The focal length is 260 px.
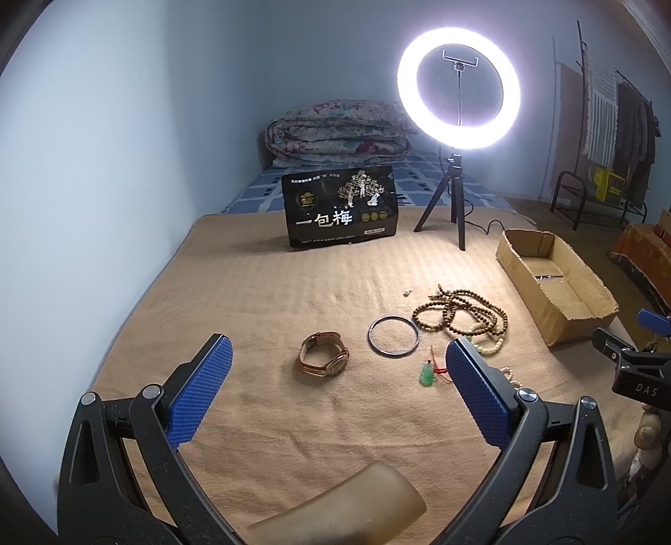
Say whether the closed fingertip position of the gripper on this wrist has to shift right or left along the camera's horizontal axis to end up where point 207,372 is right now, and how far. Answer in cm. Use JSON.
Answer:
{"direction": "left", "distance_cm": 4.8}

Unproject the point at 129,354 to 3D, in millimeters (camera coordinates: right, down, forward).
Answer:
(-327, 144, 293)

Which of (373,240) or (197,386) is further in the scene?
(373,240)

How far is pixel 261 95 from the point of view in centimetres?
110.0

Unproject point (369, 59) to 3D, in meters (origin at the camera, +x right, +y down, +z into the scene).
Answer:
(0.204, -1.231, 1.185)

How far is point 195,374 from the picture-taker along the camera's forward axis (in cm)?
7.6

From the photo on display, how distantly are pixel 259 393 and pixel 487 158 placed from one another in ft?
6.846

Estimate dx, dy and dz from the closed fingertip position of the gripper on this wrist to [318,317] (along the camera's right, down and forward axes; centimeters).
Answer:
(-2.6, 4.4, 24.1)

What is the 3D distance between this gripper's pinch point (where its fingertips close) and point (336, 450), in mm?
175

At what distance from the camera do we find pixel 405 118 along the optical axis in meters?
1.057

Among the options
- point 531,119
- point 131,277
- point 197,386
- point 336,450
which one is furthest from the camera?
point 531,119

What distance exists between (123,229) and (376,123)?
1.114 meters

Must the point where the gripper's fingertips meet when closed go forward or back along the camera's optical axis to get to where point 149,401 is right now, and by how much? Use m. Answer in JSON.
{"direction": "back", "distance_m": 0.074}

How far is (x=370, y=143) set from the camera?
1.163 metres

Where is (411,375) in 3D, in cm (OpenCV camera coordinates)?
(9.1, 13.5, 28.2)

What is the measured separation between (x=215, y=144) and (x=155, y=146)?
1.029 feet

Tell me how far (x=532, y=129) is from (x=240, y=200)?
2.175 m

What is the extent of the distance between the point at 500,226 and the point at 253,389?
689mm

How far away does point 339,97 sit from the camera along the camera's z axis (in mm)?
1338

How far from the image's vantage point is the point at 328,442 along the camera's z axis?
220 millimetres

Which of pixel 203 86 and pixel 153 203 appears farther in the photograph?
pixel 203 86

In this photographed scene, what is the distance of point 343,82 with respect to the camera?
1.281 metres

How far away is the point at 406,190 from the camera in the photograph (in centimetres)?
87.4

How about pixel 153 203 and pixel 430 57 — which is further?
pixel 153 203

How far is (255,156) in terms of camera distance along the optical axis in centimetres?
109.3

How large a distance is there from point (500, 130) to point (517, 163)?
5.726ft

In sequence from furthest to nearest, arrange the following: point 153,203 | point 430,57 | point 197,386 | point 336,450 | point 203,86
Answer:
point 203,86, point 153,203, point 430,57, point 336,450, point 197,386
